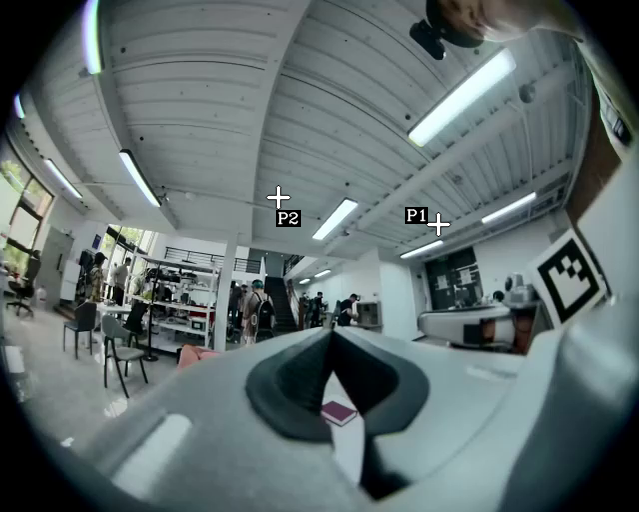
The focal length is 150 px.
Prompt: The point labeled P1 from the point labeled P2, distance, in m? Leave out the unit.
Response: 3.67

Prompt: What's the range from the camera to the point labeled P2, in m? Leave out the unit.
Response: 2.36

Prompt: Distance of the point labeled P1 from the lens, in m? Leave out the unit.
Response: 3.18

